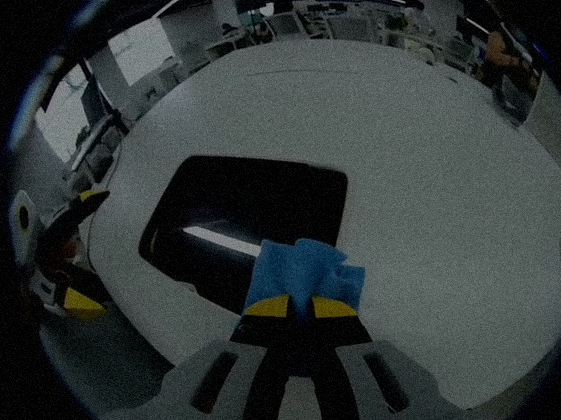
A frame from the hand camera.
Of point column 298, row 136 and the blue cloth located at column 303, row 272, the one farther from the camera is point column 298, row 136.
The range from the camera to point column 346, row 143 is 0.20 m.
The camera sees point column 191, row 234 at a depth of 0.17 m.
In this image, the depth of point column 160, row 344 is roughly 0.12 m.
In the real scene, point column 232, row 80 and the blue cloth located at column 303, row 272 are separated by 0.52 m, point to point.
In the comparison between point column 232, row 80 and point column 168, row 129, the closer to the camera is point column 168, row 129.
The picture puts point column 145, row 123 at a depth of 0.41 m.
